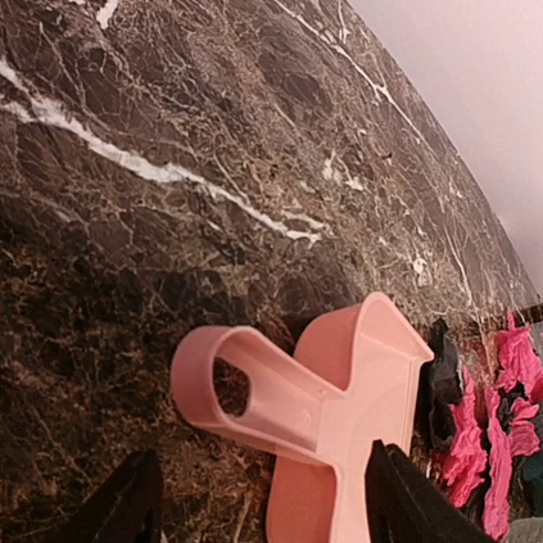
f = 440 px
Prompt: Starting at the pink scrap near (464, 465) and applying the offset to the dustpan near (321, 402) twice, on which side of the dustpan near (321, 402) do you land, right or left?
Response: Left

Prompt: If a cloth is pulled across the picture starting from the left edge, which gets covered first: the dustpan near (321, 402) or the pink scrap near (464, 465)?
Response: The dustpan

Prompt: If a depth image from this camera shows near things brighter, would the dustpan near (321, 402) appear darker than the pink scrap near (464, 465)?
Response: No

